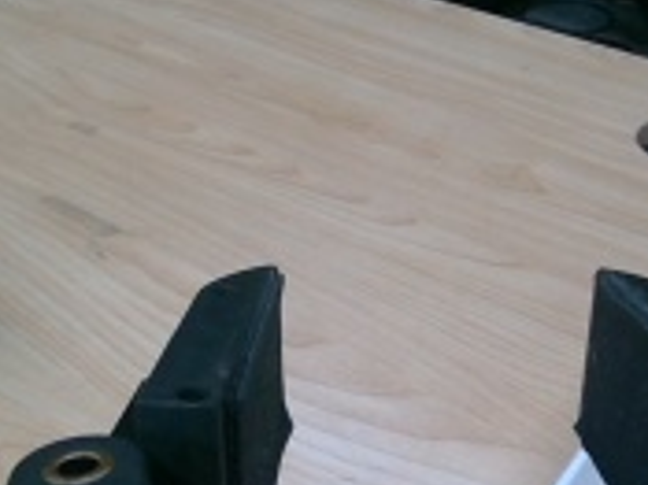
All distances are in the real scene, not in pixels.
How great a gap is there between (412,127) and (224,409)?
440mm

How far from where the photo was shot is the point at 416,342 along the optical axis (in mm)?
367

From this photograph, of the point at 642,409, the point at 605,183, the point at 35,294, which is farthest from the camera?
the point at 605,183

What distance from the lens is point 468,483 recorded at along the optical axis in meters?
0.309

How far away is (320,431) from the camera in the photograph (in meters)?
0.333

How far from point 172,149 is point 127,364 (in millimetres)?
171

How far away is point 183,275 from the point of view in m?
0.413

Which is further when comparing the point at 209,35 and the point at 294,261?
the point at 209,35

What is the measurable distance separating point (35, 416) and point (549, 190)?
0.288m

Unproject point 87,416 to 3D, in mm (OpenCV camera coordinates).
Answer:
(-103, 76, 349)

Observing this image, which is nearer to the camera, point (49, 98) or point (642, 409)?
point (642, 409)

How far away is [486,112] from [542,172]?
0.068 m

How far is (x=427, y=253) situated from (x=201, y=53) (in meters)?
0.263

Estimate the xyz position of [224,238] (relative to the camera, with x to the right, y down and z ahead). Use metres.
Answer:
(-0.052, -0.001, 0.432)

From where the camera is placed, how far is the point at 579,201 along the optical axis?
1.436ft

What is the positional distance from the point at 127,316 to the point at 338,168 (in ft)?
0.501

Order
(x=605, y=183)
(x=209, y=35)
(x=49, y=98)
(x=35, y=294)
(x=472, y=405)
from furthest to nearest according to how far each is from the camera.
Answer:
(x=209, y=35) > (x=49, y=98) > (x=605, y=183) > (x=35, y=294) > (x=472, y=405)

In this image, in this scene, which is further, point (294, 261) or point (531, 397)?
point (294, 261)

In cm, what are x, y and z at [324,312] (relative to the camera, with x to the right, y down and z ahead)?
(0.0, 3.4, 38.6)

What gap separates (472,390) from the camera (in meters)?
0.344

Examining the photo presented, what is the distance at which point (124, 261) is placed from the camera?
42.6 cm

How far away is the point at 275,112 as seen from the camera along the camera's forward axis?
20.60 inches

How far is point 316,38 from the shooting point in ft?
1.946
